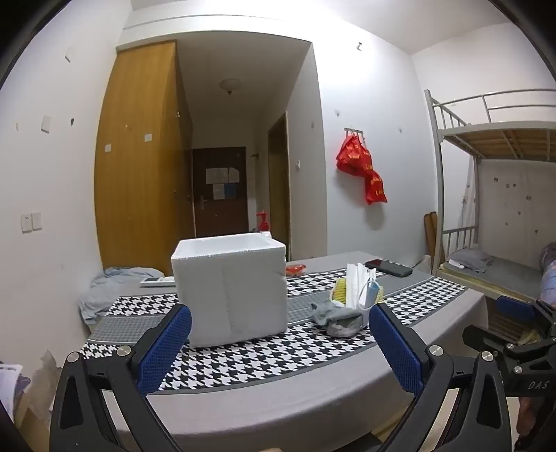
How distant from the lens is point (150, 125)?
4.002 ft

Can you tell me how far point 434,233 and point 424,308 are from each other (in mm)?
2240

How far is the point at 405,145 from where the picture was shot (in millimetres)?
1817

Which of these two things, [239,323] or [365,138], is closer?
[239,323]

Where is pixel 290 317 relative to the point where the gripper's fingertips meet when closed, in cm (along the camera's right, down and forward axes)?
(2.2, 11.9, 29.1)

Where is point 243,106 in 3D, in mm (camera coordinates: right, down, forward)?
(-603, -2240, 2980)

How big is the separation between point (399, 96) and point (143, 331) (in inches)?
109.76

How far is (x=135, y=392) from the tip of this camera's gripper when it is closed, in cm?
9.9

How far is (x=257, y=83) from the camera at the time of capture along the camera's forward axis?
2.257 m

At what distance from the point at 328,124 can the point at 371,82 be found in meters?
0.846

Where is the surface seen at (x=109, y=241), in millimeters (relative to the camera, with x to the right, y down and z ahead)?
(-1317, -6, 1274)

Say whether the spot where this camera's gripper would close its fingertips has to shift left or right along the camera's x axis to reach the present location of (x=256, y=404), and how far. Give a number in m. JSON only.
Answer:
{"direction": "left", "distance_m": 0.028}

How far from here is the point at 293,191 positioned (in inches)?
89.58

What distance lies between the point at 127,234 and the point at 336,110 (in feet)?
6.415

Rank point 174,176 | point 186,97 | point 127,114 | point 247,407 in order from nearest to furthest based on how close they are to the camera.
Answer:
point 247,407 → point 127,114 → point 174,176 → point 186,97

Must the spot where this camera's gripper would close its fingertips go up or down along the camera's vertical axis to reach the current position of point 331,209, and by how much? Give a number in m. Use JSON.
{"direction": "up", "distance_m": 0.298}

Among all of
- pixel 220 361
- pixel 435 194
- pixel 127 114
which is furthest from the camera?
pixel 435 194

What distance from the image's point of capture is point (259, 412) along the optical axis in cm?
19.3

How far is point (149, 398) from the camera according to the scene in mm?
188

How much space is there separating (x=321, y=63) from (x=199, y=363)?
7.157 feet

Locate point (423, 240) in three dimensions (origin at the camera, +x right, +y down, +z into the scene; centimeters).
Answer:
(168.7, -1.7, 210.6)

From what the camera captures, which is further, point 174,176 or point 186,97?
point 186,97

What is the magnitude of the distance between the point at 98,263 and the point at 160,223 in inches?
25.18

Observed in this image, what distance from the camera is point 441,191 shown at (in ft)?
3.906

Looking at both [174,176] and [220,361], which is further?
[174,176]

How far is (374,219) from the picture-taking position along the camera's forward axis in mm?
1813

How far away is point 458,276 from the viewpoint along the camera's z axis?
1.135 metres
